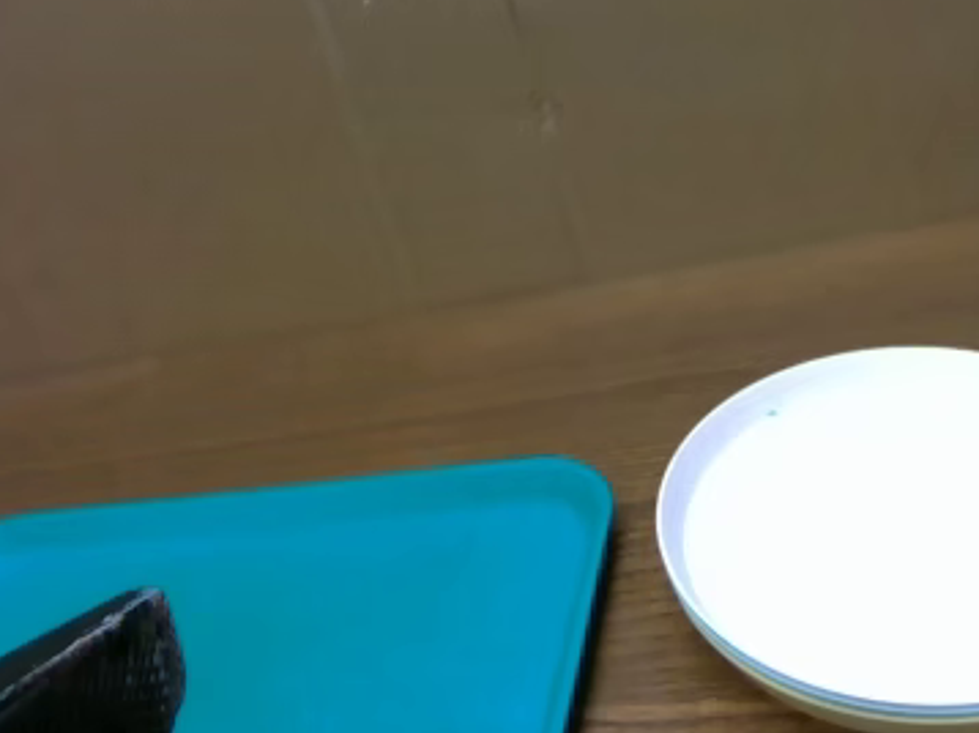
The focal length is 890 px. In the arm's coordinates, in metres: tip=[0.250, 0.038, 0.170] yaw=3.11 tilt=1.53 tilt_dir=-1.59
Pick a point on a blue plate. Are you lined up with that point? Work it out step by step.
Blue plate: at (378, 594)
Where the gripper would land, going straight down: below the image
Gap right in the image ≈ -0.153 m
Gap up in the image ≈ 0.227 m
Image right, in the arm's axes = (cos(yaw), sin(yaw)) = (cos(3.11), sin(3.11)) = (-1.000, 0.032)
Image up, in the arm's axes = (-sin(yaw), cos(yaw)) = (-0.032, -1.000)
Move = gap right × image right + gap up × image up = -0.153 × (-1.000, 0.032) + 0.227 × (-0.032, -1.000) = (0.146, -0.232) m
Goal = tip + move = (0.250, 0.038) + (0.146, -0.232) = (0.396, -0.194) m
Distance to move = √(0.146² + (-0.232)²) = 0.274 m
Lined up (within 0.02 m)? 0.274 ≥ 0.02, so no
